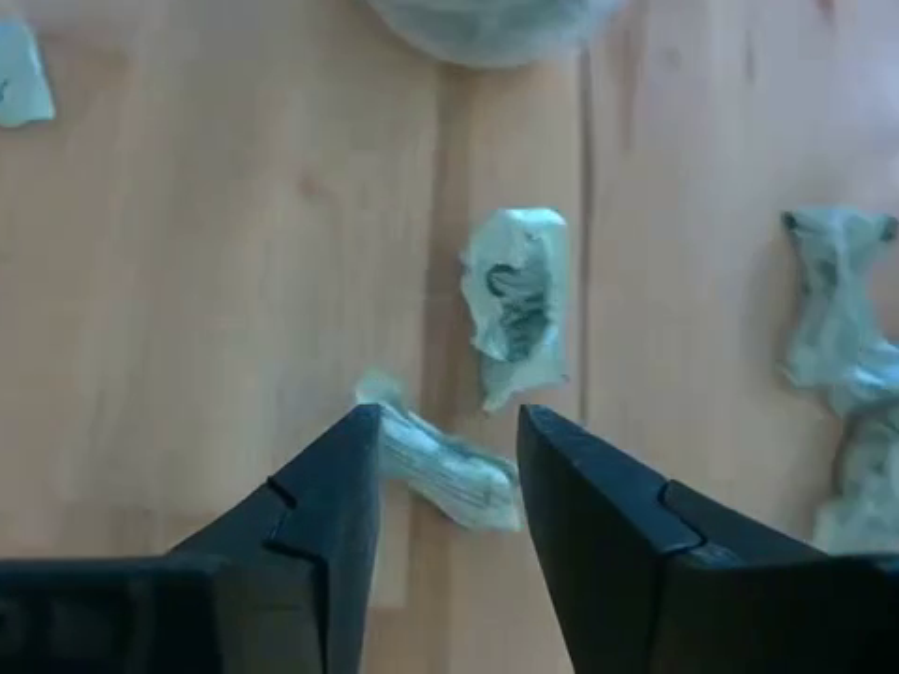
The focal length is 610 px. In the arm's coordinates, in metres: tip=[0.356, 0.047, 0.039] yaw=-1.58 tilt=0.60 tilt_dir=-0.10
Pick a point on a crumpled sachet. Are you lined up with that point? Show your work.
Crumpled sachet: at (439, 465)
Where the gripper would land if lowered vertically: (435, 449)
Offset right in the picture ≈ 0.001 m
Offset up in the picture ≈ -0.003 m
Picture right, in the arm's axes = (cos(yaw), sin(yaw)) = (cos(-1.58), sin(-1.58)) = (-0.009, -1.000)
Picture up, in the arm's axes = (-sin(yaw), cos(yaw)) = (1.000, -0.009)
Move = offset right × picture right + offset up × picture up = 0.001 × (-0.009, -1.000) + (-0.003) × (1.000, -0.009) = (-0.003, -0.001) m
New position = tip + move = (0.356, 0.047) + (-0.003, -0.001) = (0.353, 0.046) m
Distance to move = √((-0.003)² + (-0.001)²) = 0.003 m
Lined up (within 0.02 m)? 0.003 < 0.02, so yes
